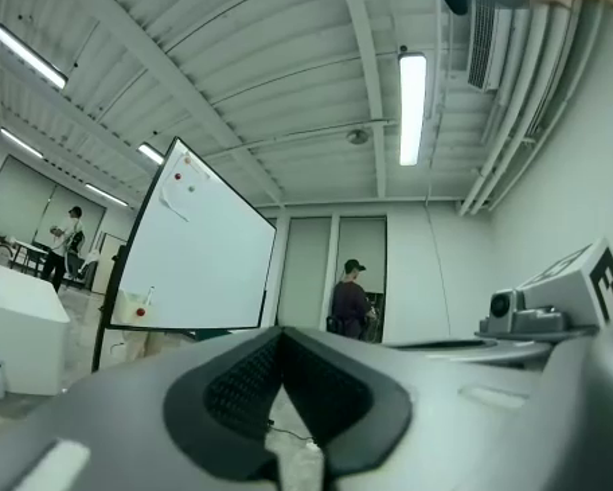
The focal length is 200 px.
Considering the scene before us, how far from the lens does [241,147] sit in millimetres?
1751

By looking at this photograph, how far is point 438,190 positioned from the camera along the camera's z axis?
2.17 m

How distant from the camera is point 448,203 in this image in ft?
7.46

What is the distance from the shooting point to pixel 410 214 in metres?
2.39

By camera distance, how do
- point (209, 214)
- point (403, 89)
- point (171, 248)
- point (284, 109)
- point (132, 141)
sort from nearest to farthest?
point (171, 248), point (209, 214), point (403, 89), point (284, 109), point (132, 141)

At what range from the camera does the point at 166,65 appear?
95.8cm

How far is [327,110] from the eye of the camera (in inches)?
59.05

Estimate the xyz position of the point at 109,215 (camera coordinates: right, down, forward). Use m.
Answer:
(-3.994, -0.553, 3.005)

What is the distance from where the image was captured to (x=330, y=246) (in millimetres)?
2590

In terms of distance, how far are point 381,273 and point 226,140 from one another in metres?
2.27

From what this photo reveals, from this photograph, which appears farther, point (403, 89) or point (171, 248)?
point (403, 89)

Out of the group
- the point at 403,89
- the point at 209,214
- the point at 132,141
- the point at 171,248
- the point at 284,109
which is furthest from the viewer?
the point at 132,141

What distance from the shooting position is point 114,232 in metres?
3.14

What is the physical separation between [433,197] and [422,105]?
138.2 cm

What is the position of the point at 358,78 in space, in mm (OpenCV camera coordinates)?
(405, -1194, 1193)

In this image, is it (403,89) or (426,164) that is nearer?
(403,89)

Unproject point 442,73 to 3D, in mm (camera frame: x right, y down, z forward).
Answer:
(985, -1159, 1004)

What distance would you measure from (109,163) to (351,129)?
3547 millimetres

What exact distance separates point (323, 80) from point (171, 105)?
141.0 cm

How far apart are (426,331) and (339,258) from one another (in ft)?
4.30

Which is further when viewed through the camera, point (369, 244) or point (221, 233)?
point (369, 244)

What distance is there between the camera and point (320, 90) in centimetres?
132.5

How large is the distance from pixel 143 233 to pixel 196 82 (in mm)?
1506
